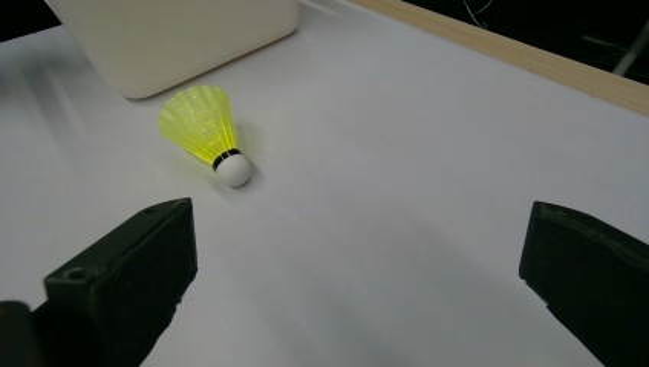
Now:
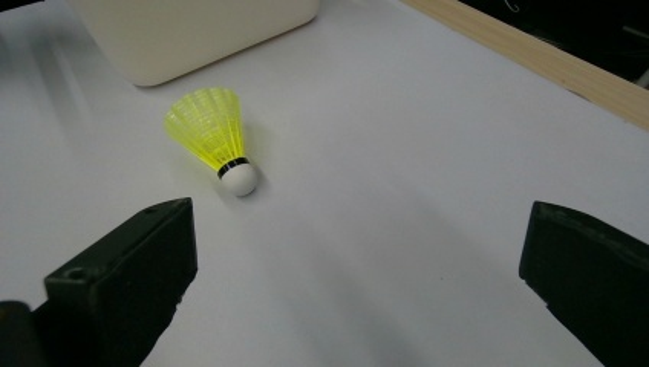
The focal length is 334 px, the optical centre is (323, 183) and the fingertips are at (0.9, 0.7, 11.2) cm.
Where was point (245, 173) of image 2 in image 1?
[239, 164]
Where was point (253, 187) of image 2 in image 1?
[247, 177]
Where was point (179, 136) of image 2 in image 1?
[174, 133]
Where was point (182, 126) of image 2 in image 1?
[176, 122]
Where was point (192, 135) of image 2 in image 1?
[186, 130]
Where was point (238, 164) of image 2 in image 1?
[231, 155]
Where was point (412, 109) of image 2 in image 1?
[395, 102]
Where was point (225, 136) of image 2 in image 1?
[218, 130]
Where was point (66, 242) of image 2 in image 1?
[66, 242]
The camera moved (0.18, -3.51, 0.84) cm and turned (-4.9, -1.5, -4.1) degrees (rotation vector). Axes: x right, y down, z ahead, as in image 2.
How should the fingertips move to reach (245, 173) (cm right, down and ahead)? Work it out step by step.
Same point in image 1: (239, 164)
Lens distortion: small
With the camera's turn undone = (239, 164) rotated by (4.9, 1.5, 4.1) degrees = (250, 130)
Parallax in y = 130 − 173 = -43 px
Pixels from centre = 130 − 183 = -53 px
Depth = (focal length × move down − pixels from centre × move ahead) / parallax = (334 × (-3.51) − (-53) × 0.84) / (-43) = (-1172.34 − (-44.52)) / (-43) = -1127.82 / (-43) = 26.2 cm
Right of the camera = (x − centre x) × depth / focal length = (245 − 323) × 26.2 / 334 = -6.1 cm
Down from the camera = (y − centre y) × depth / focal length = (173 − 183) × 26.2 / 334 = -0.8 cm
Offset = (right, down, depth) − fingertips = (-6.1, -0.8, 26.2) − (0.9, 0.7, 11.2) = (-7.0, -1.5, 15.0) cm
If I closed now, would that point be between the fingertips? no
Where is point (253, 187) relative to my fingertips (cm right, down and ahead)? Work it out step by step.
Same point in image 1: (247, 177)
Lens distortion: small
With the camera's turn undone = (247, 177) rotated by (4.9, 1.5, 4.1) degrees = (257, 143)
Parallax in y = 143 − 187 = -44 px
Pixels from centre = 143 − 183 = -40 px
Depth = (focal length × move down − pixels from centre × move ahead) / parallax = (334 × (-3.51) − (-40) × 0.84) / (-44) = (-1172.34 − (-33.6)) / (-44) = -1138.74 / (-44) = 25.9 cm
Right of the camera = (x − centre x) × depth / focal length = (253 − 323) × 25.9 / 334 = -5.4 cm
Down from the camera = (y − centre y) × depth / focal length = (187 − 183) × 25.9 / 334 = 0.3 cm
Offset = (right, down, depth) − fingertips = (-5.4, 0.3, 25.9) − (0.9, 0.7, 11.2) = (-6.3, -0.4, 14.7) cm
If I closed now, would that point be between the fingertips? no
